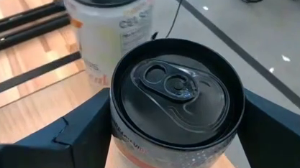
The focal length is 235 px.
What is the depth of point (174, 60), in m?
0.109
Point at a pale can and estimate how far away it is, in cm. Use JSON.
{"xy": [107, 15], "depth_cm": 13.3}
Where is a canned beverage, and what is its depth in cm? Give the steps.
Position in the image: (174, 106)
Edges: (111, 111), (243, 111)
Span in pixels = 243 - 111 = 132 px
Real span ≈ 5.1 cm
Distance from the camera = focal length × real span / span in pixels = 235 × 5.1 / 132 = 9.1 cm
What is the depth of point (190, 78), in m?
0.100
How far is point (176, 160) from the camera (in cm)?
8.6
